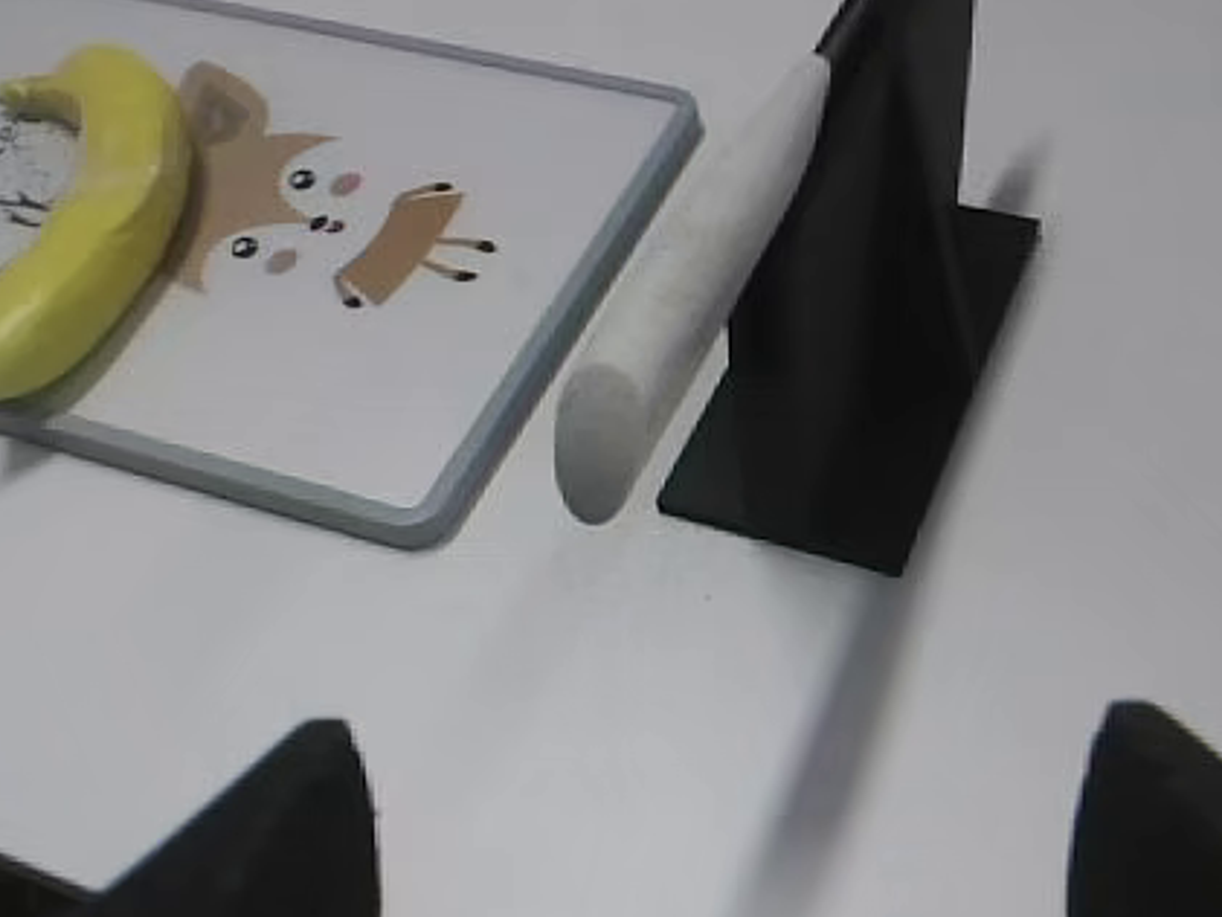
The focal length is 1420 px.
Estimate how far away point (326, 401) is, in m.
0.459
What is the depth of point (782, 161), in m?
0.307
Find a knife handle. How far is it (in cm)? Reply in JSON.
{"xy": [680, 294], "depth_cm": 27.5}
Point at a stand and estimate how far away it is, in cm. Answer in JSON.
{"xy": [866, 326], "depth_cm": 40.9}
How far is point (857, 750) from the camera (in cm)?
37.7
